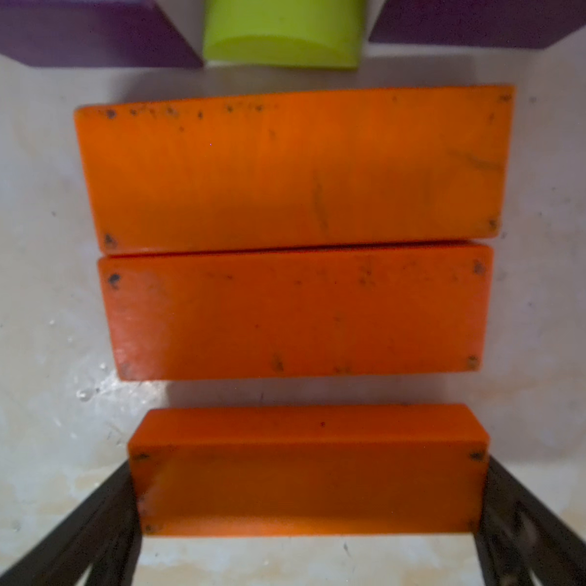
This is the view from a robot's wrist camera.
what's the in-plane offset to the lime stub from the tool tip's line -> Left: 0.3 cm, up: 10.0 cm
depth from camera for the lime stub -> Approximately 6.3 cm
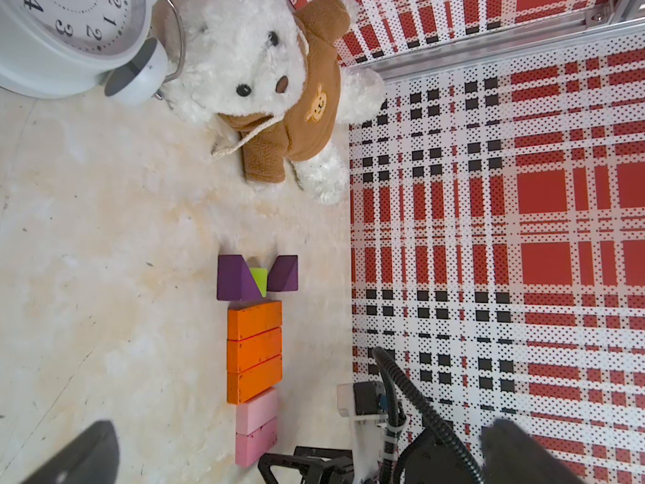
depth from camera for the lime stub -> Approximately 41.0 cm
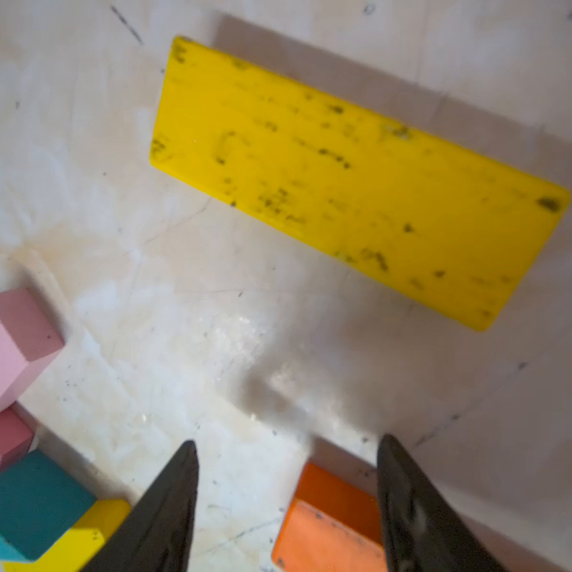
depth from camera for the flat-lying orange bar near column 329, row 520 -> Approximately 9.3 cm
